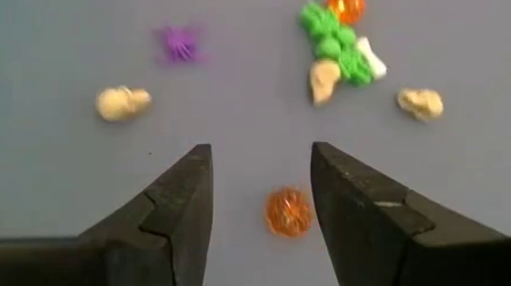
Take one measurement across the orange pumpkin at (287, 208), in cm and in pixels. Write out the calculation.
Physical size ≈ 2.4 cm
Edges: (287, 187), (287, 236)
Size in the image = 236 - 187 = 49 px
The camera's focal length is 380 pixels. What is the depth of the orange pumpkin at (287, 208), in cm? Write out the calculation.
Depth = focal length × physical size / size in the image = 380 × 2.4 / 49 = 18.6 cm
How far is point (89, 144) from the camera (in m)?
0.183
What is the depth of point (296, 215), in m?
0.182
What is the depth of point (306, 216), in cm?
18.4
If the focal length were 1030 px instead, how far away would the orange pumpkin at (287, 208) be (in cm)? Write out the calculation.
Depth = focal length × physical size / size in the image = 1030 × 2.4 / 49 = 50.4 cm
